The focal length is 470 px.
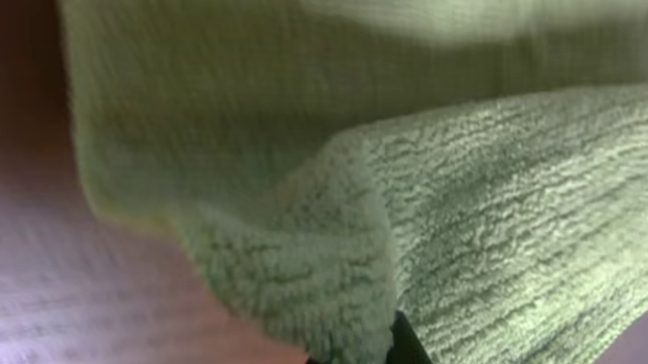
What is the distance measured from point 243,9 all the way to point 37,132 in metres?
0.059

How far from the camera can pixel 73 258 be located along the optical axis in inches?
5.08

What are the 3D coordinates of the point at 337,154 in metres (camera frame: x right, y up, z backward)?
(0.004, 0.008, -0.139)

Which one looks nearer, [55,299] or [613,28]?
[55,299]

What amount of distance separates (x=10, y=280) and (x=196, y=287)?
0.153 feet

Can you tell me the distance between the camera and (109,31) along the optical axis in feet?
0.379

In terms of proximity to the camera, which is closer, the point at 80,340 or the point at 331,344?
the point at 331,344

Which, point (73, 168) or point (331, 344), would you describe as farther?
point (73, 168)

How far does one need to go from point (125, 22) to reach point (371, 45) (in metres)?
0.071

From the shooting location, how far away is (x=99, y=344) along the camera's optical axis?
0.138 meters

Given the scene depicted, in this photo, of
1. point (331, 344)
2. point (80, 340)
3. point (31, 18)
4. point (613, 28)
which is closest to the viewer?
point (331, 344)

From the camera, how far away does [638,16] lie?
0.737 feet

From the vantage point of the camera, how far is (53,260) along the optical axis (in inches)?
4.99

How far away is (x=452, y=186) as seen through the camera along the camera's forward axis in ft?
0.512

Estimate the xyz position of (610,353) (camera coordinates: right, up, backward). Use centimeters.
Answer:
(19.6, -11.7, -30.7)

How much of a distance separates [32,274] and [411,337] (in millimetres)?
99

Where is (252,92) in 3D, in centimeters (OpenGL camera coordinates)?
(-1.9, 2.5, -13.2)

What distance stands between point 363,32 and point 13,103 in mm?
95

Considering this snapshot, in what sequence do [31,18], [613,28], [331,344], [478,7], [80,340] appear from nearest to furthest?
[331,344], [31,18], [80,340], [478,7], [613,28]

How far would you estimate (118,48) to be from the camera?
0.385ft

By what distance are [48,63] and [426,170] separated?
108 mm

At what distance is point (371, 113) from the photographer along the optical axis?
15.1 centimetres

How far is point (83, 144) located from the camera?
122 mm
